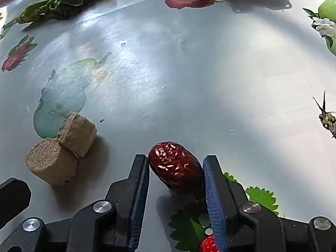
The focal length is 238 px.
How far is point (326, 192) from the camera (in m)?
0.100
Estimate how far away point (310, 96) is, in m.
0.136
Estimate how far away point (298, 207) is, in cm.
10.1
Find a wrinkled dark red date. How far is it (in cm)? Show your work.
Position in the image: (175, 172)
Edges: (155, 145), (197, 188)
Size in pixels = sqrt((197 - 155)^2 + (188 - 145)^2) = 60 px
Real size ≈ 3.1 cm
Depth = focal length * real size / size in pixels = 238 * 3.1 / 60 = 12.3 cm
